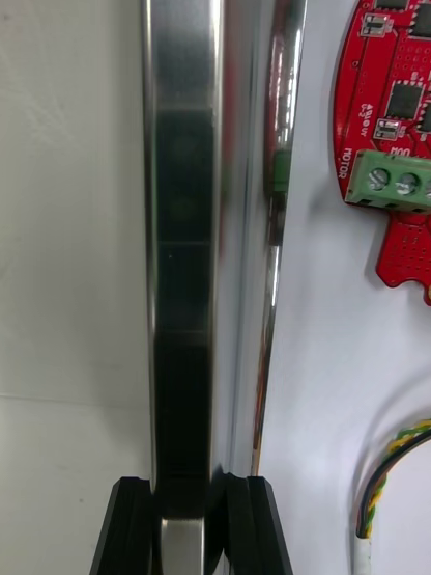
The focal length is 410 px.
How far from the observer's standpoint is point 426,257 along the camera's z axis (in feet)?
0.281

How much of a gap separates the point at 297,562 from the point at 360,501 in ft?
0.093

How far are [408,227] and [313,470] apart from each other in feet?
0.222

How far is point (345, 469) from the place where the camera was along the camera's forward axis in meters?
0.110

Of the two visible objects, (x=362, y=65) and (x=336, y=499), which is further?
(x=336, y=499)

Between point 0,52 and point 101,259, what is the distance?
1.82 inches

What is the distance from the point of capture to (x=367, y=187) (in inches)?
2.88

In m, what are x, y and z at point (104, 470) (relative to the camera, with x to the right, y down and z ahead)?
(-0.032, 0.052, 0.114)

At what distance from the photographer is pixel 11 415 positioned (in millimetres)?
108

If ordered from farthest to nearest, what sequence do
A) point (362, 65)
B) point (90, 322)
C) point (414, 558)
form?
point (414, 558) > point (90, 322) > point (362, 65)

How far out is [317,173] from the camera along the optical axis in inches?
3.37

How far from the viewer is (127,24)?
0.257 ft

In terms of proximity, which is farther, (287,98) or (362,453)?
(362,453)

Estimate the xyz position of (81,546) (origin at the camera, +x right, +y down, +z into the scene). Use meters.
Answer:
(-0.042, 0.081, 0.124)

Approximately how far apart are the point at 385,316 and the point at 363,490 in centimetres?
5.1

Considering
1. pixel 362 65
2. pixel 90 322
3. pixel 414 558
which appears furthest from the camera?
pixel 414 558

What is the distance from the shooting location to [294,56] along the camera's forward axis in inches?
3.13

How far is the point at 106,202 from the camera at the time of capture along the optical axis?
8.9 cm

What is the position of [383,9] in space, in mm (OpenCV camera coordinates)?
(30, -50, 74)

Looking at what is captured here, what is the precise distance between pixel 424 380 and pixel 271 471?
0.046 meters

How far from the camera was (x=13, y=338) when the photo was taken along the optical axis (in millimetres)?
100

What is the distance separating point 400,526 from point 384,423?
0.118 ft
